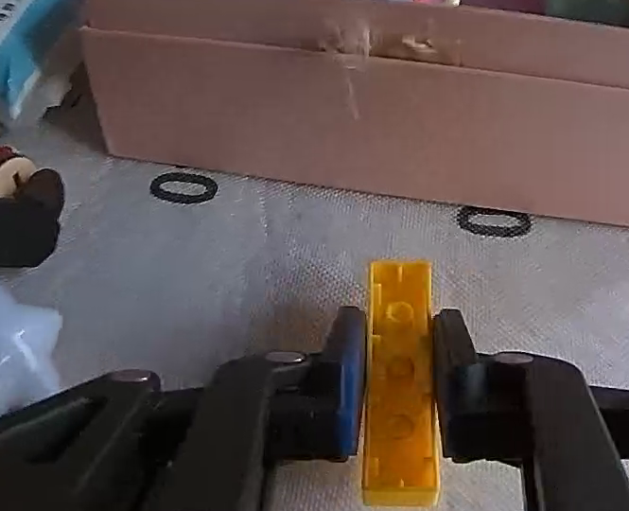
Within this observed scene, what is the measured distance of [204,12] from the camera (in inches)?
7.42

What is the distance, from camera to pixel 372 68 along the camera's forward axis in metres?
0.187

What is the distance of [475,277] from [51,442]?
0.143m

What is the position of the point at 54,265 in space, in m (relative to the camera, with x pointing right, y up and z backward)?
(-0.080, -0.005, -0.207)

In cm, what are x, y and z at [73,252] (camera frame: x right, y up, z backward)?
(-7.5, 0.0, -21.0)

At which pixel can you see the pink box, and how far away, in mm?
(406, 124), 198 mm

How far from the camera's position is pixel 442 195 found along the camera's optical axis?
0.215 meters

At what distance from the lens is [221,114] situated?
0.212 meters

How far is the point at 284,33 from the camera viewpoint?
187 millimetres

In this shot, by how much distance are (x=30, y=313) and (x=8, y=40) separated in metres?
0.113

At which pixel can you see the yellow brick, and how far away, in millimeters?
[403,384], 120 millimeters

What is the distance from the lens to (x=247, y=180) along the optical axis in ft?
0.753

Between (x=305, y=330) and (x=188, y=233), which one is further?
(x=188, y=233)

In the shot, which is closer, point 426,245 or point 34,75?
point 426,245

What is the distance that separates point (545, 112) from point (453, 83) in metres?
0.027

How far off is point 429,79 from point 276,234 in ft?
0.215

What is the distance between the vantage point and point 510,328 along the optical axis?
18.6cm

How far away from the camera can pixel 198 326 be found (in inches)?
7.51
